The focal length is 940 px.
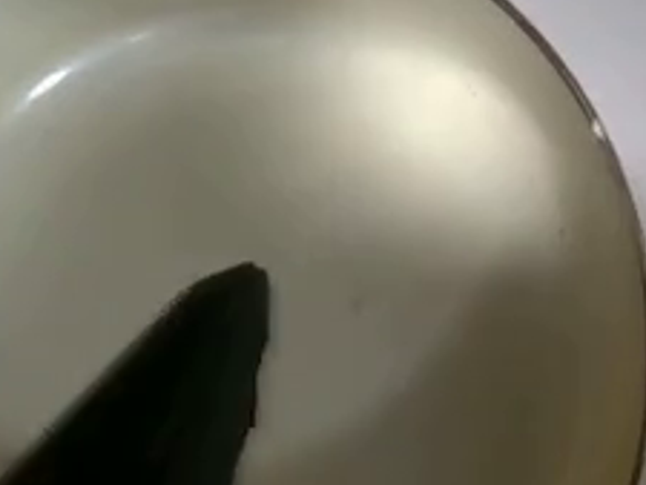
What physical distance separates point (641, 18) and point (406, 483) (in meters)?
0.094

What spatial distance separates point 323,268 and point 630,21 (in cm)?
7.2

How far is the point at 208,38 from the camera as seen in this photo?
0.182 m

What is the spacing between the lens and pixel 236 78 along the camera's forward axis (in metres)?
0.181

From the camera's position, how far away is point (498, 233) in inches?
6.49

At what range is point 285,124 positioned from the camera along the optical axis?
17.9cm

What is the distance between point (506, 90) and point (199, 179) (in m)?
0.059

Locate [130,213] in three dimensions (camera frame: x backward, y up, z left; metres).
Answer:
(-0.186, 0.005, 0.033)

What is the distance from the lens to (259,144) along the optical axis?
0.592 ft

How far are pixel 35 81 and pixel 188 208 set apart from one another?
3.6cm

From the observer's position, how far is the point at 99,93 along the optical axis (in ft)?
0.619

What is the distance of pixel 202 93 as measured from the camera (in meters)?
0.183

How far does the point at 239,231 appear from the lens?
18.0cm

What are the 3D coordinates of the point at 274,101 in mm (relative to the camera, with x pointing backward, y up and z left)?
(-179, 25, 8)

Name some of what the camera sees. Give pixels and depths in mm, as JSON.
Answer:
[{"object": "dish", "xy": [188, 253], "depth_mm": 181}]
